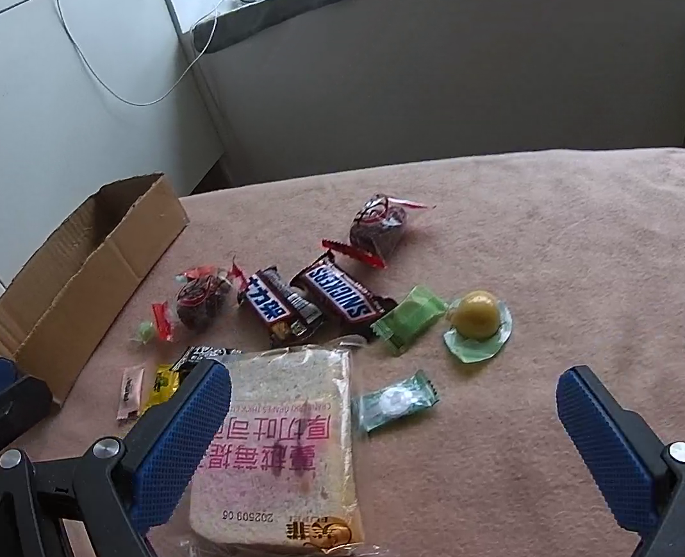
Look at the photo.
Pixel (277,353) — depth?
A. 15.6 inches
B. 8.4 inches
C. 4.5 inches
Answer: B. 8.4 inches
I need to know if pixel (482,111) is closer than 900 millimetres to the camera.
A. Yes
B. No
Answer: A. Yes
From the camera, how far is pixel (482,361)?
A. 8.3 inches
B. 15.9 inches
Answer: A. 8.3 inches
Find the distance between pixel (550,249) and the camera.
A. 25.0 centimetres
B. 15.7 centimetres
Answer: A. 25.0 centimetres
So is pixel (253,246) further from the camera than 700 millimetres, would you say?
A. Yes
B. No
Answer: B. No
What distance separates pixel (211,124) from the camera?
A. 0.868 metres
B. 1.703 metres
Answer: A. 0.868 metres
